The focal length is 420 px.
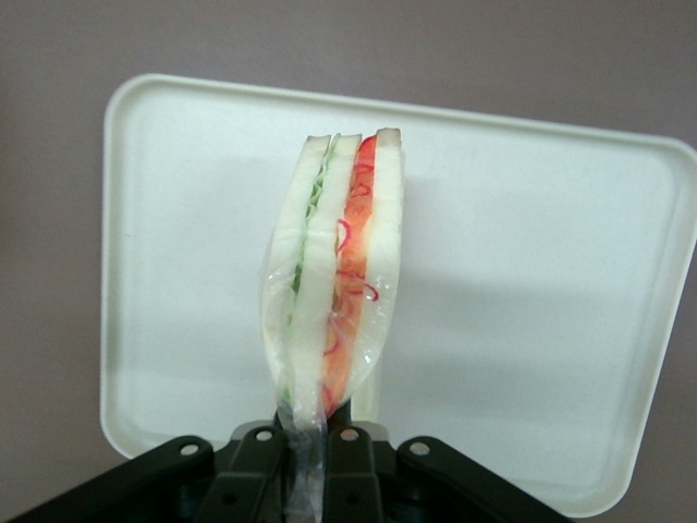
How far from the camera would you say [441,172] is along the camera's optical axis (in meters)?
0.271

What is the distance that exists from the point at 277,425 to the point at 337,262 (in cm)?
5.5

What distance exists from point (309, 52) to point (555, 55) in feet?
0.498

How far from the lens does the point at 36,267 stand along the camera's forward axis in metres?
0.294

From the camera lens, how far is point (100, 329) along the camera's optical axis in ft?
0.985

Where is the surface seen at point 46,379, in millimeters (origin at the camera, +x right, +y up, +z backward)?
(-224, -83, -308)

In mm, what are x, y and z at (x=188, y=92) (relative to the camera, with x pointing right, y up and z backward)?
(-103, 111, -266)

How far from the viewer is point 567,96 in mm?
262

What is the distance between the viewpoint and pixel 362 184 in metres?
0.166

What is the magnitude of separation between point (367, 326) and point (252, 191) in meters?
0.170

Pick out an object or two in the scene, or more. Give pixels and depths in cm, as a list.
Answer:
- sandwich [334,286]: 14.2 cm
- cream tray [523,274]: 28.1 cm

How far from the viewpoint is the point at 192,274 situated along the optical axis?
0.946 feet

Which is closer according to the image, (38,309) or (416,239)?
(416,239)

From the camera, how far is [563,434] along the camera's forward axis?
11.83 inches

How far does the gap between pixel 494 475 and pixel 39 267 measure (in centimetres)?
32.2

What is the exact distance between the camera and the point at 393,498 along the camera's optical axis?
107mm

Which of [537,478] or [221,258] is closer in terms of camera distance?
[221,258]

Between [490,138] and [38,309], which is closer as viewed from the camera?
[490,138]
